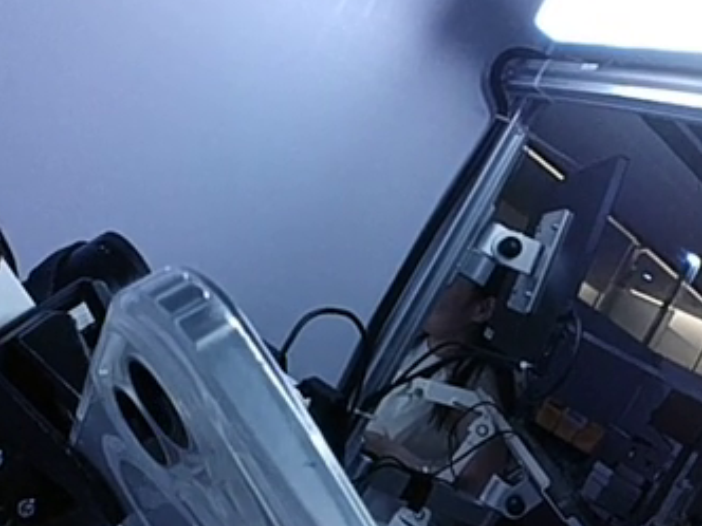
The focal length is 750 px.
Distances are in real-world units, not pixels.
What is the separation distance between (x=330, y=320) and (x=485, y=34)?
32.9cm

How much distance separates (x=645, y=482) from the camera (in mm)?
3295

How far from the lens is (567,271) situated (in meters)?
0.681

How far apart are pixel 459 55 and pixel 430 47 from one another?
0.114 feet

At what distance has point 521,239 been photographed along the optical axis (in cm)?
75.4

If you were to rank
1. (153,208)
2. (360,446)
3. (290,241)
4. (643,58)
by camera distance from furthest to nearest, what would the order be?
(360,446)
(290,241)
(153,208)
(643,58)

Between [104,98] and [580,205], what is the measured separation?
0.447 metres

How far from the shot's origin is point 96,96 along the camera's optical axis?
592 millimetres

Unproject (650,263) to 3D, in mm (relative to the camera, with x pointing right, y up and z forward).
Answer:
(2029, 19, 4810)

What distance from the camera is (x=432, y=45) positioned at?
71.0cm

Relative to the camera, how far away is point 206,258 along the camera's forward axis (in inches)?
26.34

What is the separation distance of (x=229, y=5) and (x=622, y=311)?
458.6cm

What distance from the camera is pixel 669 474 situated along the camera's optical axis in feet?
10.587

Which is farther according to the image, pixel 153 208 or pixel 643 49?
pixel 153 208

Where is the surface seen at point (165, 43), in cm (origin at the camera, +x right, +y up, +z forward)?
(-15.7, 18.7, 60.5)

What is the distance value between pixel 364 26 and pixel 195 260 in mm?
266

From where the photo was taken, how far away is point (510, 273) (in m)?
0.793

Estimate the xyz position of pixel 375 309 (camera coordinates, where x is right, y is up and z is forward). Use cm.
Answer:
(2.5, -4.7, 76.1)

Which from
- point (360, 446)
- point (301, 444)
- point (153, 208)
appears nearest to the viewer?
point (301, 444)

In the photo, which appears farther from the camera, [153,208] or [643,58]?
[153,208]

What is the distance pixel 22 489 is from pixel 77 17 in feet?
1.484

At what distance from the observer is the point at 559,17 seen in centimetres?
61.5

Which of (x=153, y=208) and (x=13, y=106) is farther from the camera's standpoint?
(x=153, y=208)
